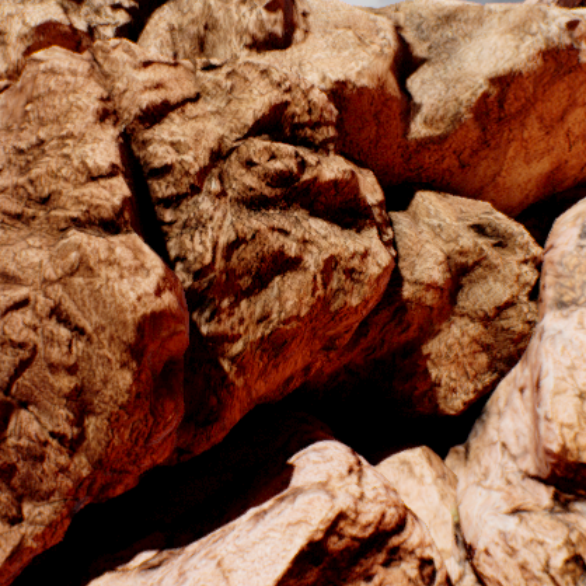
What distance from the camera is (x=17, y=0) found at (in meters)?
12.0

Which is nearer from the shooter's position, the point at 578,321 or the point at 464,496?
the point at 578,321

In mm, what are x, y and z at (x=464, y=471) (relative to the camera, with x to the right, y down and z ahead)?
(4301, 4442, 12457)

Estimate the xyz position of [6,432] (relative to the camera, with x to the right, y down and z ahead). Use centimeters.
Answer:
(-495, 236, 765)

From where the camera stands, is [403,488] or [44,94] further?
[403,488]

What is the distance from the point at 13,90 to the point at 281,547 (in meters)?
10.2

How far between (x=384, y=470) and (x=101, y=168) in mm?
9757

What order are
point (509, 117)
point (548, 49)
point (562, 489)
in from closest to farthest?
point (562, 489) < point (548, 49) < point (509, 117)

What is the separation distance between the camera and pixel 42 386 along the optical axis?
7321mm

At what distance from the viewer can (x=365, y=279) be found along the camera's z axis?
9.36 metres

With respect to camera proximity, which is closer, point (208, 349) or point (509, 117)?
point (208, 349)

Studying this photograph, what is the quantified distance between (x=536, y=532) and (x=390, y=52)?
10.4 m

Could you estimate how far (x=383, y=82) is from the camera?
1021 cm

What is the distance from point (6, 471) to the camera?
7.87m

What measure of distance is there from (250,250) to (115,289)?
2.89m

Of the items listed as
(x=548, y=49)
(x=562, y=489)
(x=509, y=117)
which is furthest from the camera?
(x=509, y=117)

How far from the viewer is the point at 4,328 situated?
6984mm

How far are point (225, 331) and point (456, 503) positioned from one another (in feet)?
23.4

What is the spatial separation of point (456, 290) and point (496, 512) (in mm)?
4805

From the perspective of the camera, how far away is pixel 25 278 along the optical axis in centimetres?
687

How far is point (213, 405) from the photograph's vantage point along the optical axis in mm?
9265

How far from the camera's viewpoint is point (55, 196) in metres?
7.42

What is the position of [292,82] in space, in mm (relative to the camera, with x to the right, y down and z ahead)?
(-27, -4425, 8933)
